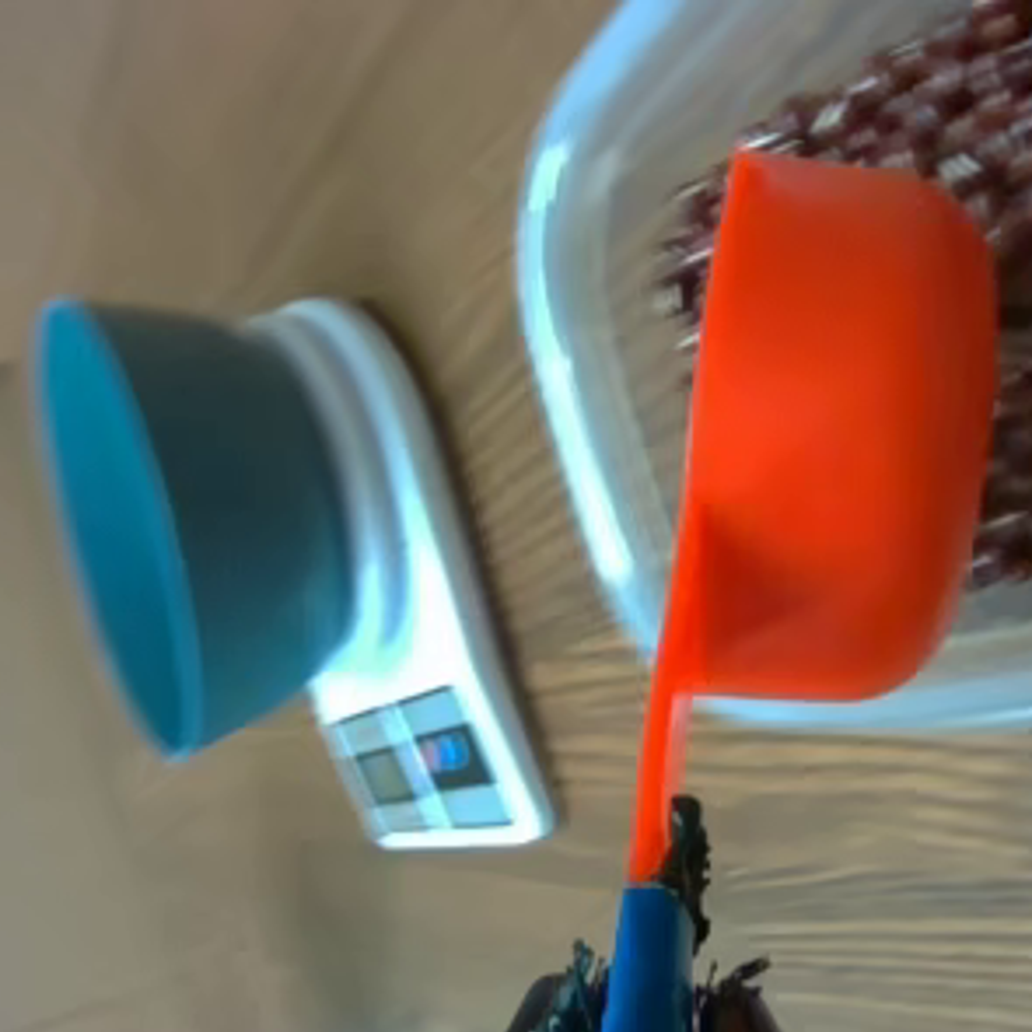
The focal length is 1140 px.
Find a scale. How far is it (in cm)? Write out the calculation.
Location: (418, 711)
Edges: (293, 304), (459, 846)
Size in the image = √((459 - 293)² + (846 - 304)²) = 567 px
True size ≈ 21.4 cm
Depth = focal length × true size / size in the image = 1140 × 21.4 / 567 = 43.0 cm
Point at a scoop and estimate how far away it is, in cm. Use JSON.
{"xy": [844, 372], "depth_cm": 11.2}
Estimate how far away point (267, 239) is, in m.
0.50
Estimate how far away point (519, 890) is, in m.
0.45
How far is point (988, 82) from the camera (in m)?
0.17
